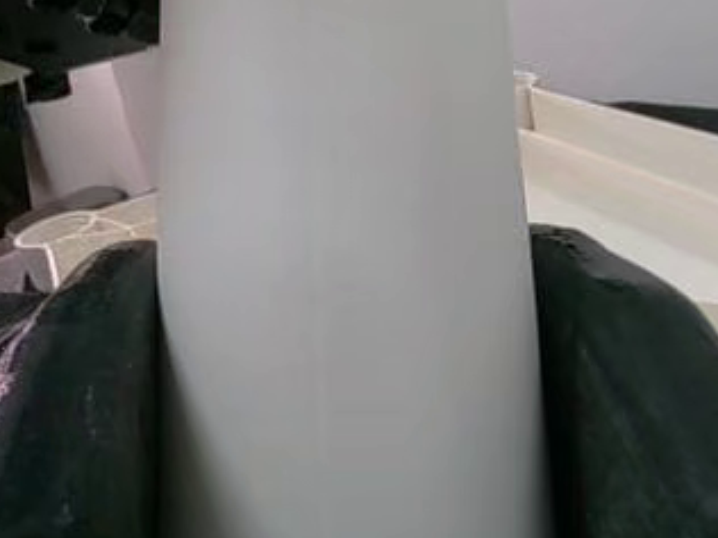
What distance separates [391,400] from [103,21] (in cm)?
6.6

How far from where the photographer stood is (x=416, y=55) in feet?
0.256

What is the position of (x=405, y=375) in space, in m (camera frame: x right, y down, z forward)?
(0.003, 0.008, 0.071)

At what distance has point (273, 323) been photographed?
2.86 inches

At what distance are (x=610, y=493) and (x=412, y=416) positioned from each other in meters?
0.014

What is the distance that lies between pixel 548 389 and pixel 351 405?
17 mm

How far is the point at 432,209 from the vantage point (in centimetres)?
7.6

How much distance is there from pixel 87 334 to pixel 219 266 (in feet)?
0.039

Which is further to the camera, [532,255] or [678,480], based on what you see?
[532,255]

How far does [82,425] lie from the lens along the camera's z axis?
0.208ft

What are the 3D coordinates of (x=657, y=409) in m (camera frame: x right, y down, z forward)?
(0.020, 0.009, 0.065)

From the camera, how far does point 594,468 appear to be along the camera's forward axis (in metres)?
0.069

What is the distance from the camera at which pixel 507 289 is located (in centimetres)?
7.8

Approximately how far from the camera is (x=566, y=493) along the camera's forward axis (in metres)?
0.074

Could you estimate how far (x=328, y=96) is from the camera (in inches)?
2.99

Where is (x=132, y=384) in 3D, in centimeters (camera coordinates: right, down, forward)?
(-1.8, 0.9, 7.1)

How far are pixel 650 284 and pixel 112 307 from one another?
44mm

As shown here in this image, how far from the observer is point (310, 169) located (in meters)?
0.075
